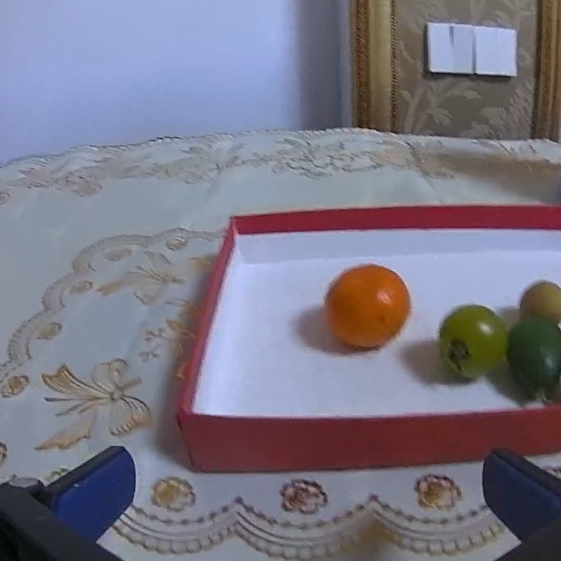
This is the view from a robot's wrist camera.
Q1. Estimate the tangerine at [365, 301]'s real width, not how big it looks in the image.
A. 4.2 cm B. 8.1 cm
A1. A

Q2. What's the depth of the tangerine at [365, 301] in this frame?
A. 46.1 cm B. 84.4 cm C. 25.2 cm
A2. C

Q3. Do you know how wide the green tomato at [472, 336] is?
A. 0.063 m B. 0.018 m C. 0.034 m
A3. C

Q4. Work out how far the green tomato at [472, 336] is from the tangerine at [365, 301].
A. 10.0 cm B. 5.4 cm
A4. B

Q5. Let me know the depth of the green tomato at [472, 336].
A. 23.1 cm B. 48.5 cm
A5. A

